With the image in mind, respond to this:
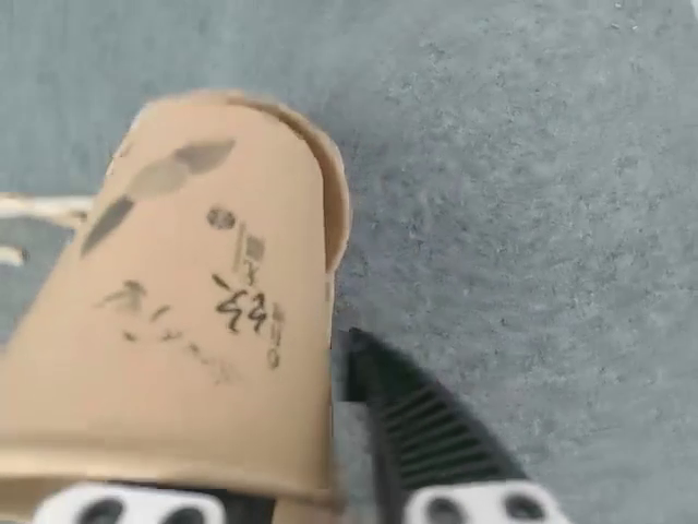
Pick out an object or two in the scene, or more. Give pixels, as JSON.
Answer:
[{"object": "paper cup", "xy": [196, 329]}]

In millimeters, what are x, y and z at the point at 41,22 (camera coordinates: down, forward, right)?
(-158, 333, -202)

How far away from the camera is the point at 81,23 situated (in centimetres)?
33.2

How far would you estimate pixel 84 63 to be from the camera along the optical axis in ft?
1.08

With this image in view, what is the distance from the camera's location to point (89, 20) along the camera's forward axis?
1.088 feet

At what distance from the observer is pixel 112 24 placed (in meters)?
0.33

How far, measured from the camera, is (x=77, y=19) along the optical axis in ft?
1.09

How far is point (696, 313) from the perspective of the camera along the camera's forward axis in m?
0.29

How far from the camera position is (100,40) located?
331 mm

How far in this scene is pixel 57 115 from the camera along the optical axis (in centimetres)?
32.8
